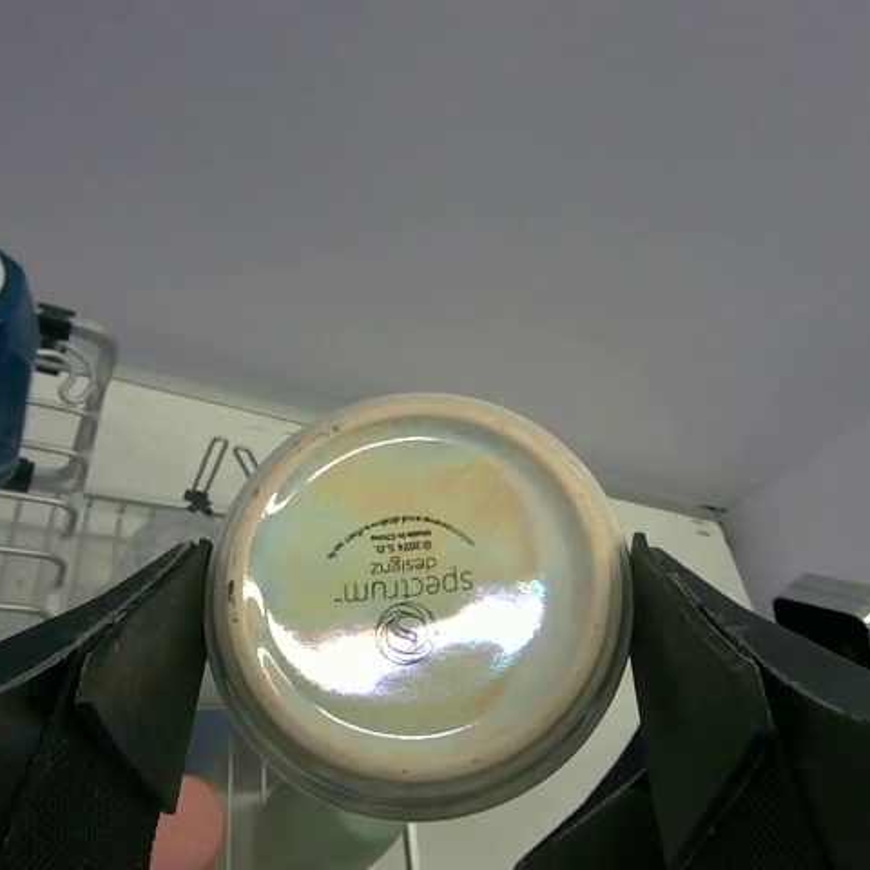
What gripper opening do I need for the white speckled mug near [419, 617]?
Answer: roughly 78 mm
